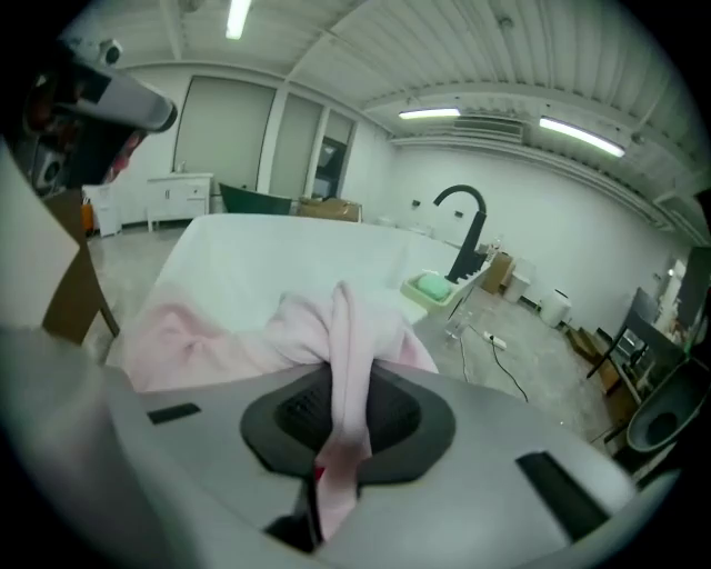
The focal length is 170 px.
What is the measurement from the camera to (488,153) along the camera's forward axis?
7.531ft

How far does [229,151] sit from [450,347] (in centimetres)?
414.3

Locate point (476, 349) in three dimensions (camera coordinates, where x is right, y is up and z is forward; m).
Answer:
(0.891, -0.520, 1.030)

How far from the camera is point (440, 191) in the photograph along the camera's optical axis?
10.752ft

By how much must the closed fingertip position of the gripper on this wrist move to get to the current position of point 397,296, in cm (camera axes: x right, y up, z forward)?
(7.9, 2.4, 17.7)

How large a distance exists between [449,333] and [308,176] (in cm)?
369.7

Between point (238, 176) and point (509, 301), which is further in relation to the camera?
point (238, 176)

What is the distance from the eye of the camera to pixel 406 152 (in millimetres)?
3665

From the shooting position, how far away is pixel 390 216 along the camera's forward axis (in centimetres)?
440.6

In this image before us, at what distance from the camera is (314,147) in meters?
2.852

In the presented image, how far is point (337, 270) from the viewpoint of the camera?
101.2cm

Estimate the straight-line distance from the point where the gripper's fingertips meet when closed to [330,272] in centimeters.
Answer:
89.3

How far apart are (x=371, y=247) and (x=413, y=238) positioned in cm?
46.1

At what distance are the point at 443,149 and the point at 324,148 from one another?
267.3 cm

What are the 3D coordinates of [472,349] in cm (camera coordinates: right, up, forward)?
(85.4, -51.3, 102.4)

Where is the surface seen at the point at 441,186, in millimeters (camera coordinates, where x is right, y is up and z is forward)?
(1922, 2091, 3224)

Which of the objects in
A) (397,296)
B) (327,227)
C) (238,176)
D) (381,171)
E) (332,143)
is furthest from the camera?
(381,171)

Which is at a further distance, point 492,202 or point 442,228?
point 442,228

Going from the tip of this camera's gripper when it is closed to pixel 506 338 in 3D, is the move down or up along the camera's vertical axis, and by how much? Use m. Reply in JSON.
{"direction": "down", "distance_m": 0.506}

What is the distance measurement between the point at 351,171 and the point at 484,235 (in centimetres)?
320.0

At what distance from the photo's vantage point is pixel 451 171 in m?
2.980

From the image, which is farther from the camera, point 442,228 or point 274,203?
point 442,228

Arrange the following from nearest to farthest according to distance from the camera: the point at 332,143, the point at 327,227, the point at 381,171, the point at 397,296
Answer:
the point at 397,296, the point at 327,227, the point at 332,143, the point at 381,171

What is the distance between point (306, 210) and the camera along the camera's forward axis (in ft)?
7.816

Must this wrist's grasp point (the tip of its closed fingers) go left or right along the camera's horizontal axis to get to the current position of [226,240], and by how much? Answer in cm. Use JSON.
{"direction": "left", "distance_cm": 50.8}

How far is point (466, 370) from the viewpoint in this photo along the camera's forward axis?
2.760ft

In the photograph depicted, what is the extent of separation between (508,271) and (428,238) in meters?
2.529
